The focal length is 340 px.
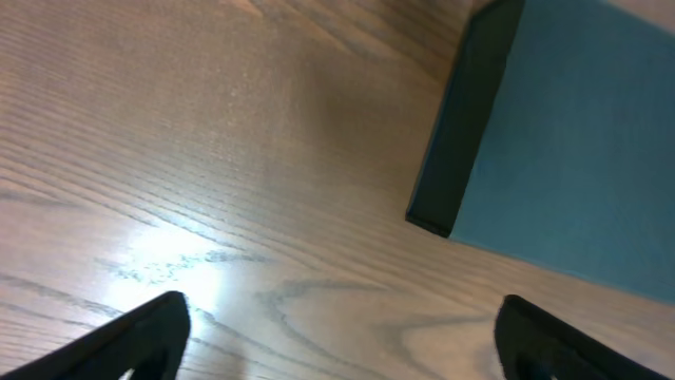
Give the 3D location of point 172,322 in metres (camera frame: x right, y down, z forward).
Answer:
(-0.043, 0.034, 0.087)

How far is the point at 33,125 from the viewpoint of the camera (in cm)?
24.2

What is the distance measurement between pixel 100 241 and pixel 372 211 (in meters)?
0.21

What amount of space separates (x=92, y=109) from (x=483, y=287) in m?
0.35

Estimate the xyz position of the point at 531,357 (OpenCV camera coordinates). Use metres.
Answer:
(0.044, 0.039, 0.079)

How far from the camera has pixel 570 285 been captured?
33.5cm

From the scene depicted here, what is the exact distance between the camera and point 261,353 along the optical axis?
28.5 centimetres

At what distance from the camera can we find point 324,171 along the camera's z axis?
0.28m

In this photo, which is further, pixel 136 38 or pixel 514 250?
pixel 136 38

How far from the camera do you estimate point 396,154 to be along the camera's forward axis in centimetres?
29.3

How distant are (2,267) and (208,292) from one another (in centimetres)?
14.4

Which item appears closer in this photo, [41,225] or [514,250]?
[514,250]

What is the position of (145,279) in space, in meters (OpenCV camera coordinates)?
(-0.152, 0.069, 0.264)

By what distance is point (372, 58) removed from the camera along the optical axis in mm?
283

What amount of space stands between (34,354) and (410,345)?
298 mm

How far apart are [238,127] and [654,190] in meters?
0.31

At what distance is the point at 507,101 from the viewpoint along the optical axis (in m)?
0.22

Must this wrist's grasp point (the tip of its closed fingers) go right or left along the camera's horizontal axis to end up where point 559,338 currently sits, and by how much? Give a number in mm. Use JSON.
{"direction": "right", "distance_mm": 45}

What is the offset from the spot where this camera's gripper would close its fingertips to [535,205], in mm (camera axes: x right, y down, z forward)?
(130, -24, 131)

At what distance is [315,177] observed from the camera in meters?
0.28

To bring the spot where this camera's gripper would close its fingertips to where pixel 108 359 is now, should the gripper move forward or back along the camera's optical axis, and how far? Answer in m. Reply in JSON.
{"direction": "back", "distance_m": 0.031}

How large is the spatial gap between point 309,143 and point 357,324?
161 millimetres

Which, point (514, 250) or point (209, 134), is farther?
point (209, 134)

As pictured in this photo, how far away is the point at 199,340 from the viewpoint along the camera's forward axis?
0.28 meters

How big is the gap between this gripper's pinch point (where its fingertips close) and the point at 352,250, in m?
0.20
